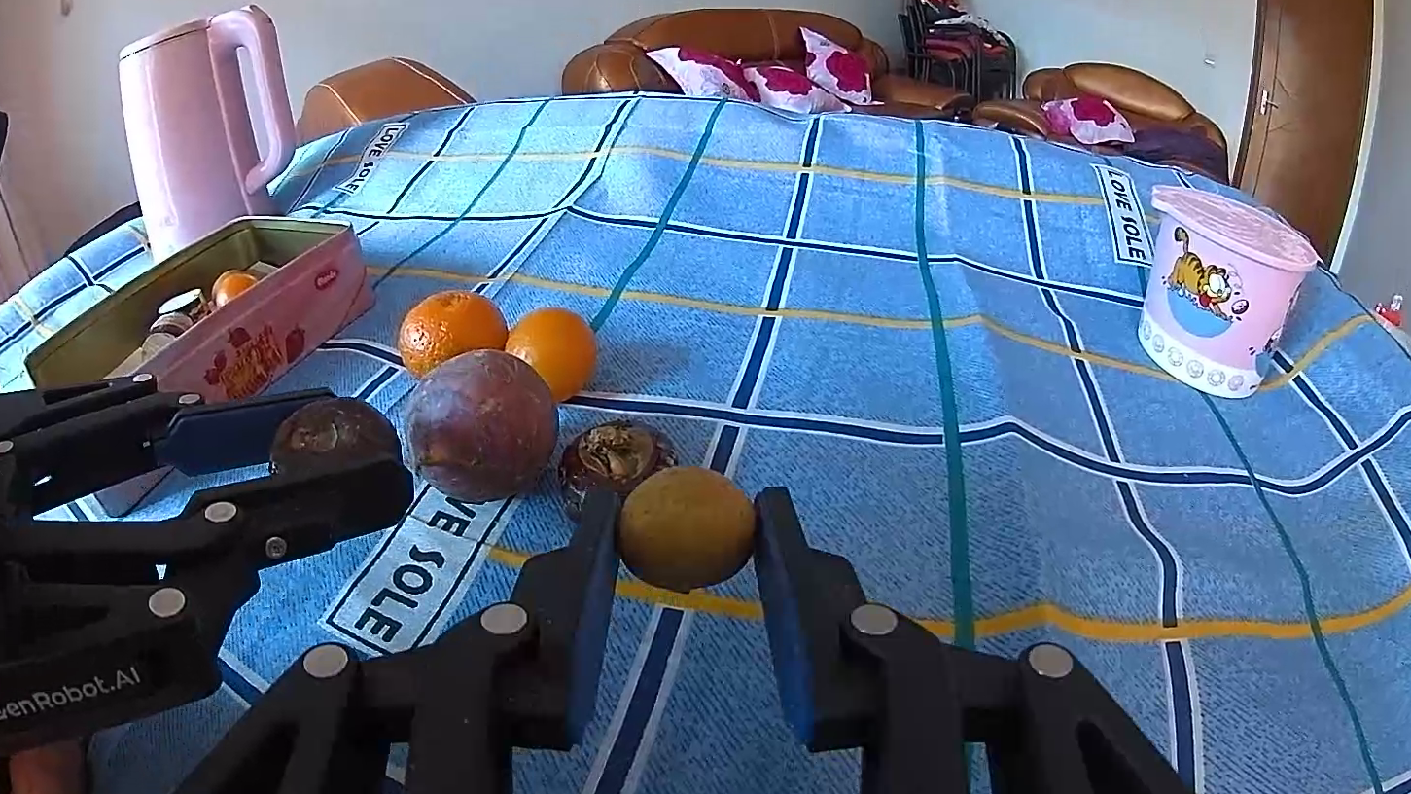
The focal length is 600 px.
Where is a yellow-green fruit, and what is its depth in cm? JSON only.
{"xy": [687, 529], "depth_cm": 10.6}
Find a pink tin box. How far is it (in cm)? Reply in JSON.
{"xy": [249, 341], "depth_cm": 23.0}
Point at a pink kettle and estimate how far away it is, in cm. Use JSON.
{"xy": [200, 173], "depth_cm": 38.1}
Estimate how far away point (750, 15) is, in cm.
272.5
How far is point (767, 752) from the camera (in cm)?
11.3
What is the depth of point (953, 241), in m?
0.336
